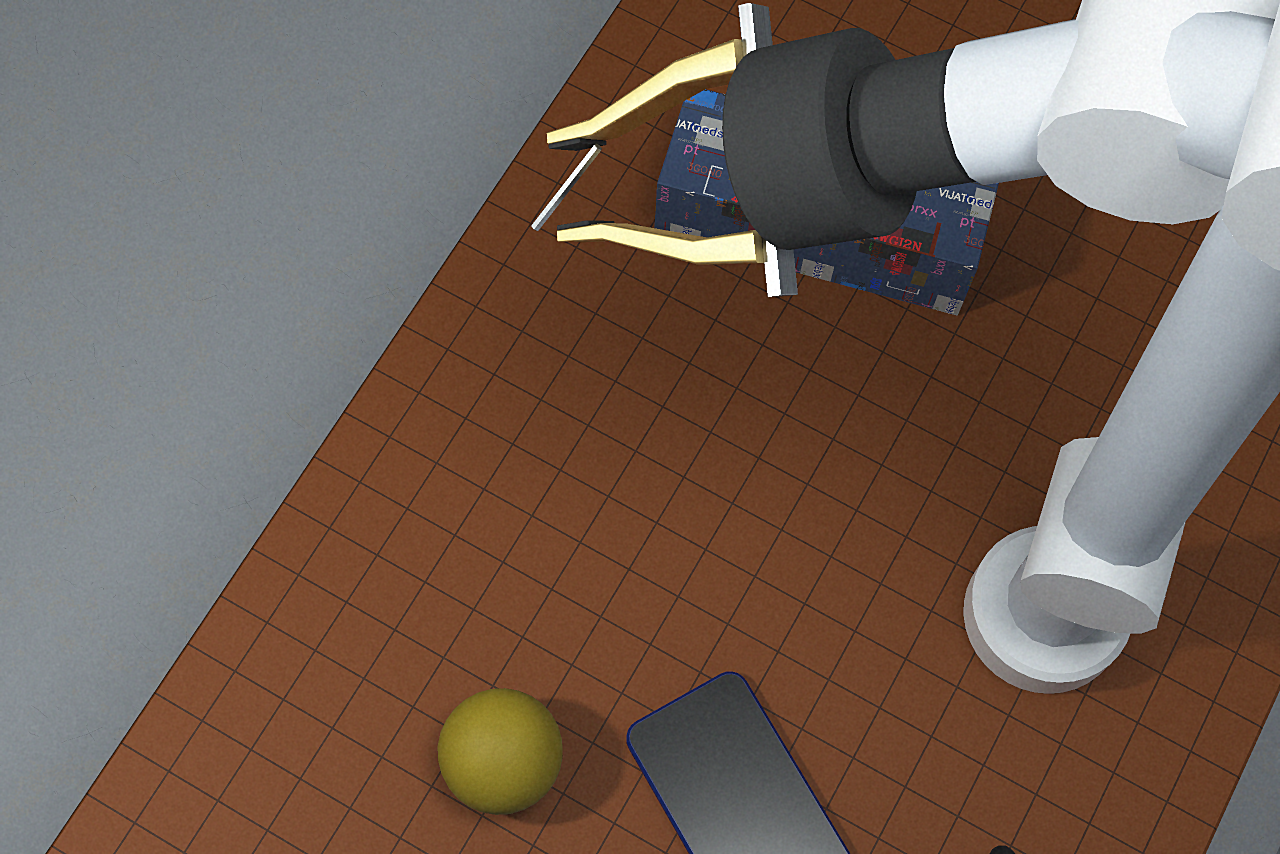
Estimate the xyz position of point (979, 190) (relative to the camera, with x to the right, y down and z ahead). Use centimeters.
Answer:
(19.7, -13.7, 110.7)

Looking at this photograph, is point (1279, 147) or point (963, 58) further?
point (963, 58)

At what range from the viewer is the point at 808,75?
69.9 centimetres

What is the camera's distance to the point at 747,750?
1047 mm

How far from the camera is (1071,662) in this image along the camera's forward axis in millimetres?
1041

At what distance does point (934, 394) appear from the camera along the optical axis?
3.719 ft

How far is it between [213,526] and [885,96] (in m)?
1.16

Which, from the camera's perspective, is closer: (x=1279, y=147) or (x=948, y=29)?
(x=1279, y=147)

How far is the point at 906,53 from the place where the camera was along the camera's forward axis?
1217 millimetres

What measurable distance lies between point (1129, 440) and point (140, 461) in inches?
45.95

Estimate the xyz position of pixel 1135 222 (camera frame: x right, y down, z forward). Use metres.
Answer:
(0.305, -0.126, 1.177)

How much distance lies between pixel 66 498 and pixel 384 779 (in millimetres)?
802

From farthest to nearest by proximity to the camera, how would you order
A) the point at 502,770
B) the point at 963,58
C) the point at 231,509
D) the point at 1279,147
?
the point at 231,509 → the point at 502,770 → the point at 963,58 → the point at 1279,147

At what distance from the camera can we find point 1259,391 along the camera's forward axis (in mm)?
707

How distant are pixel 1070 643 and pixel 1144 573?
143 mm

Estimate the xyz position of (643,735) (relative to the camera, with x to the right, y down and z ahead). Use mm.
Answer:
(2, 170, 1049)

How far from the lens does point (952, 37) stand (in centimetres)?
122.2

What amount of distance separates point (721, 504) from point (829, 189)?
16.85 inches

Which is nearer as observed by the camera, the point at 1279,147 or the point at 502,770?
the point at 1279,147

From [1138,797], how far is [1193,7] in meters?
0.55

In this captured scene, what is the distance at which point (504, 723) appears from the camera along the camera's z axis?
0.99 meters

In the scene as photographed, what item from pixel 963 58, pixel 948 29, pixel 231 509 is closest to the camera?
pixel 963 58

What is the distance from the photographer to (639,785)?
1047mm
